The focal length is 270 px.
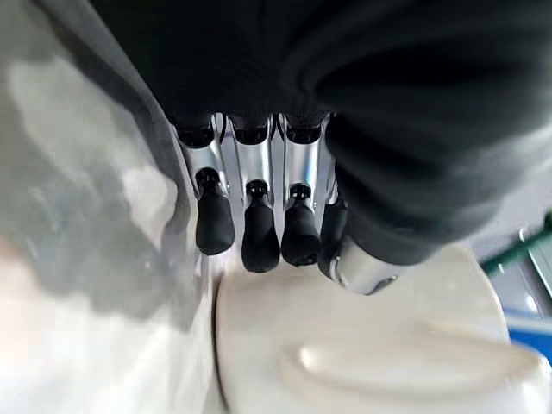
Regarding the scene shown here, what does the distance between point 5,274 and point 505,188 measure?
12.5 centimetres

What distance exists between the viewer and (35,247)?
0.257 feet

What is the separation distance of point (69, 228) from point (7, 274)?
0.076 feet

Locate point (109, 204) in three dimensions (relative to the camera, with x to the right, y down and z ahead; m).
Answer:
(-0.069, -0.008, 0.108)

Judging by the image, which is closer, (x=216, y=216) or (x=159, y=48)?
(x=159, y=48)

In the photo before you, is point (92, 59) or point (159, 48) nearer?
point (159, 48)

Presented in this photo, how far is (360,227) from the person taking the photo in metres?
0.082

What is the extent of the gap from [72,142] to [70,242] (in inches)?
1.34

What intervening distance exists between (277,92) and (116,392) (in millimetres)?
130

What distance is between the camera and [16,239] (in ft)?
0.237

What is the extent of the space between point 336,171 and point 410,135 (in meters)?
0.024

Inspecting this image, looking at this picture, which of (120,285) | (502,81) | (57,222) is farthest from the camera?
(120,285)

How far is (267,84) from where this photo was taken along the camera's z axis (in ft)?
0.229

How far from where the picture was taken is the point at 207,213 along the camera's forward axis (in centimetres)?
11.9

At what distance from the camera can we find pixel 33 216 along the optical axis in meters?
0.077

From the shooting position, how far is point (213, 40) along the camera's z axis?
60mm

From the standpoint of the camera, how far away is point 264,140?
0.132 metres

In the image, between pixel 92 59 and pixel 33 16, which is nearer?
pixel 33 16

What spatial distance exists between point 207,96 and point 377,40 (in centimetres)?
4.7

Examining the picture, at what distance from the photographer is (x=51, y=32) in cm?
8.2

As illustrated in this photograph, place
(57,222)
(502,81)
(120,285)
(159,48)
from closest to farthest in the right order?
1. (502,81)
2. (159,48)
3. (57,222)
4. (120,285)

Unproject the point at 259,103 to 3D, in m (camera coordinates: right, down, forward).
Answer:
(-0.007, -0.034, 0.075)

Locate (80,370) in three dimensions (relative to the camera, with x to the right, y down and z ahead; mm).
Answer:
(-70, 51, 93)
